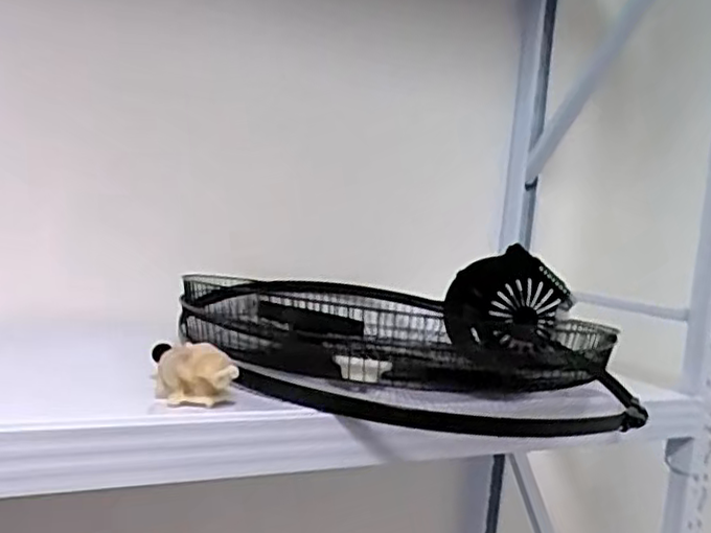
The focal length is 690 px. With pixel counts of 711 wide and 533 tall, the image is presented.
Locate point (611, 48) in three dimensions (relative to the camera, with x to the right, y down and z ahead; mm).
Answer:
(425, -362, 1153)

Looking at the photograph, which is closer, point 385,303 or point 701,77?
point 385,303

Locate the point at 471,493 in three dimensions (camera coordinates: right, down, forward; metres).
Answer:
(0.192, 0.379, 1.156)

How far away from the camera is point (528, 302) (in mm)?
854

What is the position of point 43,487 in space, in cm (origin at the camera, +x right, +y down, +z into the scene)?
(-22.8, 16.2, 50.8)

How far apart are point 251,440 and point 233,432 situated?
0.018m

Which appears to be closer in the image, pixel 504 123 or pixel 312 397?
pixel 312 397

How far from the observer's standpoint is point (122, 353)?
933 mm

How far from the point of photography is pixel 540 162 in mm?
1282

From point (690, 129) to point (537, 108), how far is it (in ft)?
1.103

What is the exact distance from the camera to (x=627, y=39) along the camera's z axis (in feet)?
3.776

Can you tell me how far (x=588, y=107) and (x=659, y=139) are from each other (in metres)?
0.262

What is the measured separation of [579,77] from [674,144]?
365mm

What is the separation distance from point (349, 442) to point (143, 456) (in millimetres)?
185

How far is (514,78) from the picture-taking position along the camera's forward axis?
1290 millimetres

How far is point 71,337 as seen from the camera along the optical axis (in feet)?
2.992

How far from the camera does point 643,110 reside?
4.399ft

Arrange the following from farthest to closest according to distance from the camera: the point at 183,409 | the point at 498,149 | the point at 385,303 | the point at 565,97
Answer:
the point at 498,149
the point at 565,97
the point at 385,303
the point at 183,409

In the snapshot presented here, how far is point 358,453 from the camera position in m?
0.638

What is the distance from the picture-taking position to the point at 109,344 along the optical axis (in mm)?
920

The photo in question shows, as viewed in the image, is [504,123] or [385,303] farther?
[504,123]

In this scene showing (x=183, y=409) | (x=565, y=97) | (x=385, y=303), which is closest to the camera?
(x=183, y=409)

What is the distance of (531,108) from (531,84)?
0.152 feet
